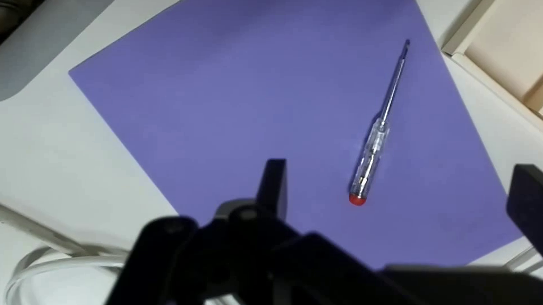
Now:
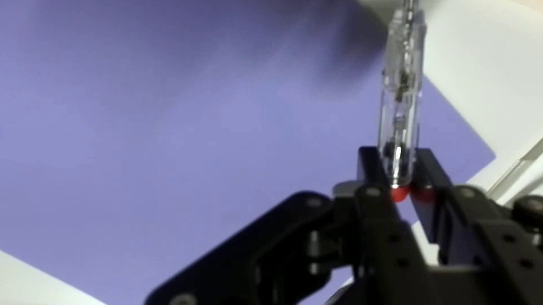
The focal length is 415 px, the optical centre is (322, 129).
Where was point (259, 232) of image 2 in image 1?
on the gripper
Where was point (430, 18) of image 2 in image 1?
[491, 130]
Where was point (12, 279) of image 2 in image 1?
hidden
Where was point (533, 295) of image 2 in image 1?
on the gripper
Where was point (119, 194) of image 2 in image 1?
hidden
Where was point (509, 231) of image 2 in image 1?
on the gripper
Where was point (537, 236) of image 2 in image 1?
on the gripper
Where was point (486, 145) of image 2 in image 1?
hidden
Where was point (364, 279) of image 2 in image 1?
on the gripper
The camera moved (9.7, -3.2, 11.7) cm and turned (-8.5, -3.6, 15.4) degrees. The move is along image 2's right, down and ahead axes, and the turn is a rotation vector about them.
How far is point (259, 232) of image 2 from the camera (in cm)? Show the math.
Same point in image 1: it moves with the camera, so can't triangulate
Estimated depth ~ 10.6 cm
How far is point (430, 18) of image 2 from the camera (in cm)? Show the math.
Same point in image 1: (491, 130)
Lens distortion: small
With the camera's turn undone = (491, 130) rotated by (8.5, 3.6, -15.4) degrees = (511, 17)
Shift in x = 511 - 430 = 81 px
Pixels from centre = 511 - 322 = 189 px
Depth = (focal length * move right - pixels from centre * move ahead) / shift = (415 * 9.7 - 189 * 11.7) / 81 = (4025.5 - 2211.3) / 81 = 1814.2 / 81 = 22.4 cm
